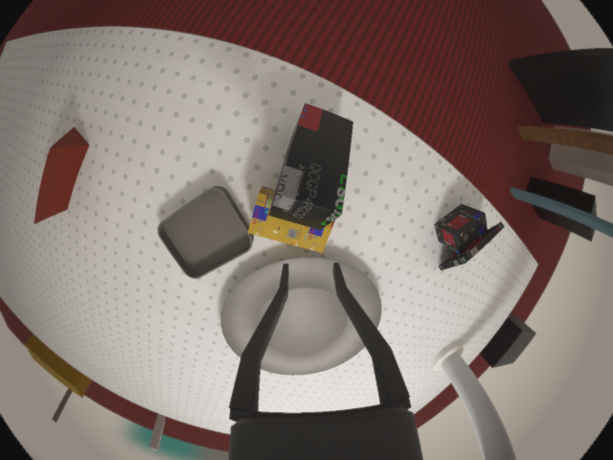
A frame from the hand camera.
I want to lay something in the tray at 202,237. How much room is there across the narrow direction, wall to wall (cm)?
8
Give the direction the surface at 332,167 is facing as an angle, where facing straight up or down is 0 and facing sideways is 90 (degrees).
35
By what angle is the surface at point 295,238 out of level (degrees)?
0
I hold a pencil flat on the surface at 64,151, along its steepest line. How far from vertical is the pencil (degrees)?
0
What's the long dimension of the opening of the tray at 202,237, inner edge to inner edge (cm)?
10
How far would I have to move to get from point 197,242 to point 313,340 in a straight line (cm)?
22
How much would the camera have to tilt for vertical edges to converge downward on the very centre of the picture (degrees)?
21
